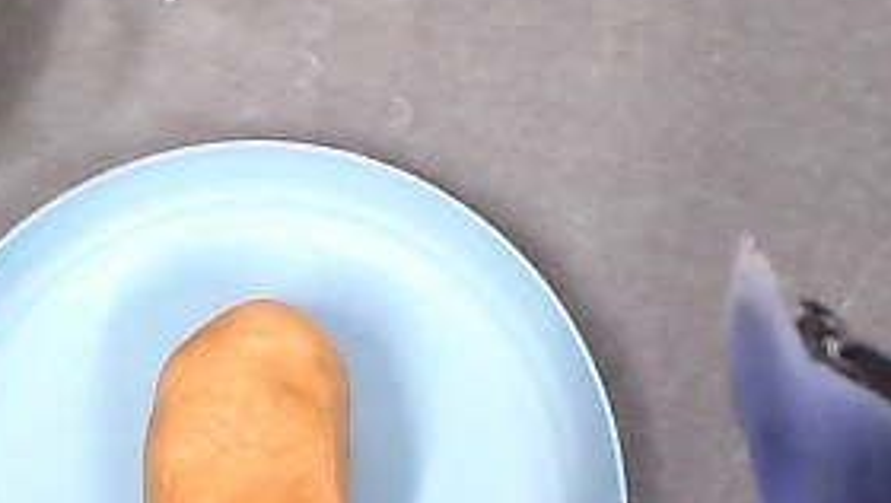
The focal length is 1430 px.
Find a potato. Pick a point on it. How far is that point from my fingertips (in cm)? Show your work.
Where the fingertips would meet: pixel (259, 323), depth: about 13.4 cm
Potato: pixel (246, 450), depth: about 34.7 cm
Ahead = object depth - fingertip depth = 34.7 - 13.4 = 21.3 cm
Right of the fingertips: about -0.3 cm
Down from the fingertips: about 7.2 cm
Total distance = sqrt(ahead^2 + right^2 + down^2) = sqrt(21.3^2 + (-0.3)^2 + 7.2^2) = 22.5 cm
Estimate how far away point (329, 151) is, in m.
0.421
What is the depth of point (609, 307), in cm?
41.7
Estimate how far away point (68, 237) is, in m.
0.423
